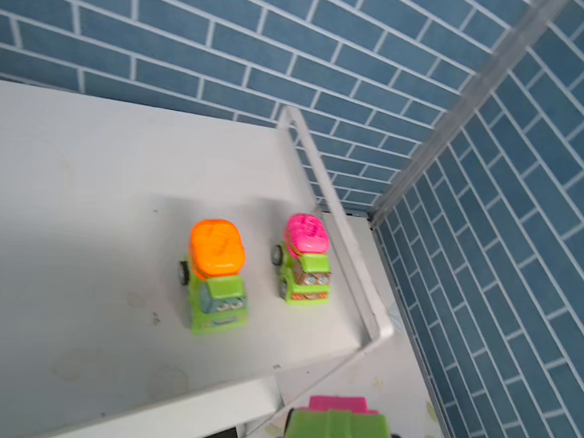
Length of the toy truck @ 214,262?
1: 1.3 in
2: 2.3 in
2: 2.3 in
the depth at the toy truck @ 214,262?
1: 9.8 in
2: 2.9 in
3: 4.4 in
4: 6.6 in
4: 6.6 in
